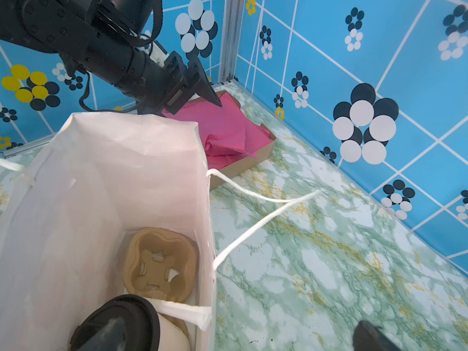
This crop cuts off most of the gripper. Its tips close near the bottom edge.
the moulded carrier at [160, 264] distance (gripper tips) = 33 centimetres.
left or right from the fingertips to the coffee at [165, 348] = Left.
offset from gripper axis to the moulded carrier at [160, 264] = 13 centimetres left, 18 centimetres down.
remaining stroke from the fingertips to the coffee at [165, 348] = 10 centimetres.
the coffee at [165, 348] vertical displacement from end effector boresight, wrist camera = 16 centimetres down.
